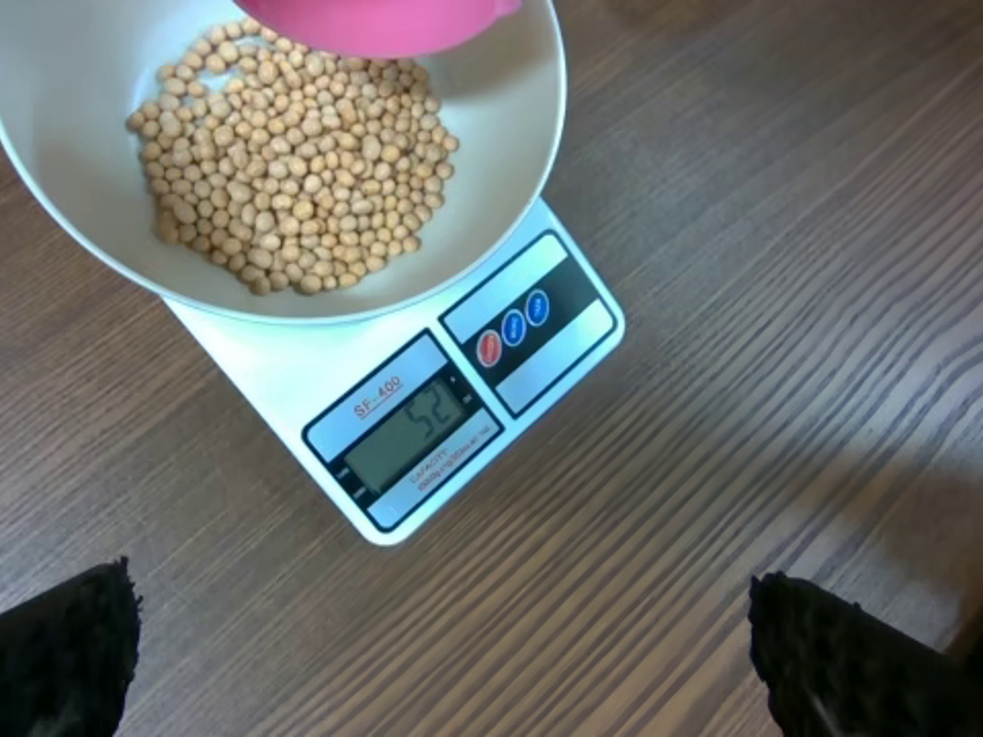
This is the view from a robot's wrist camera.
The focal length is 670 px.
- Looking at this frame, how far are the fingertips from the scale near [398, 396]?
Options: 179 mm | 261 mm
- 179 mm
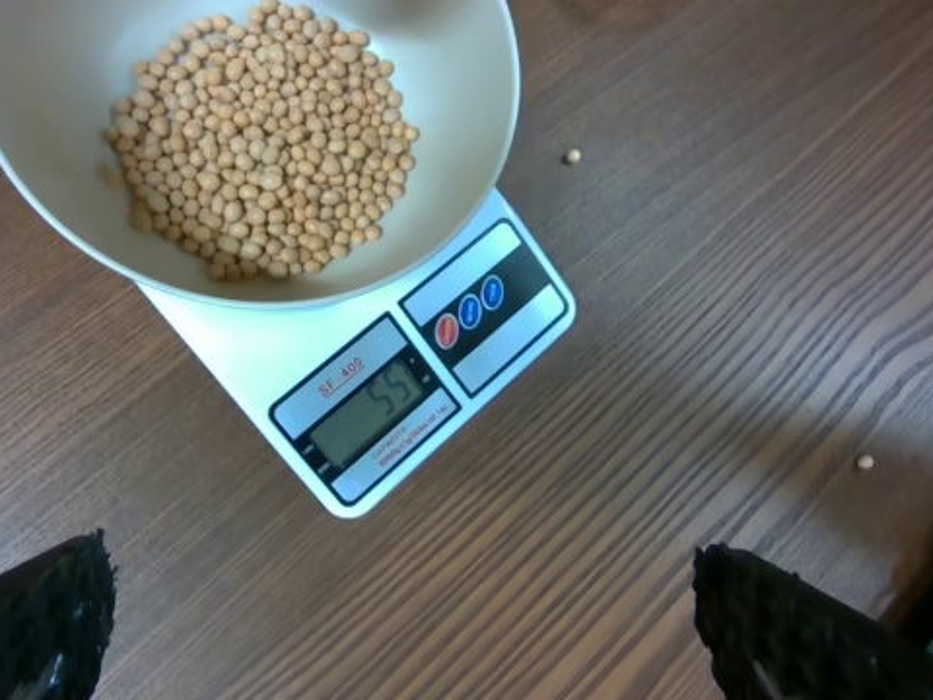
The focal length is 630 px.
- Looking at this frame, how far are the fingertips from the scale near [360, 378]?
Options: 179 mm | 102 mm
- 179 mm
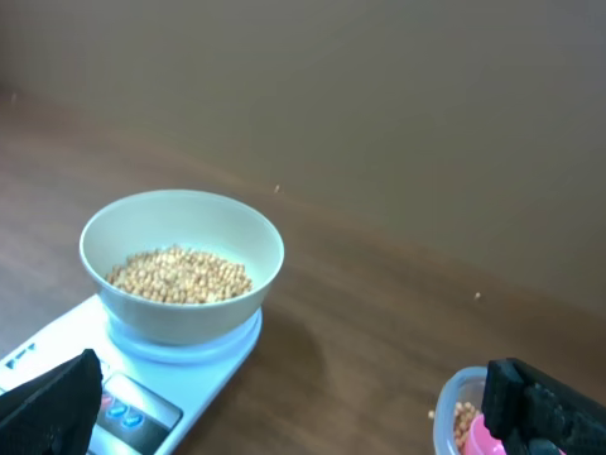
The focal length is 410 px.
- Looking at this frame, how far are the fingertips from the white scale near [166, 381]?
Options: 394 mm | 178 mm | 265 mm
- 265 mm
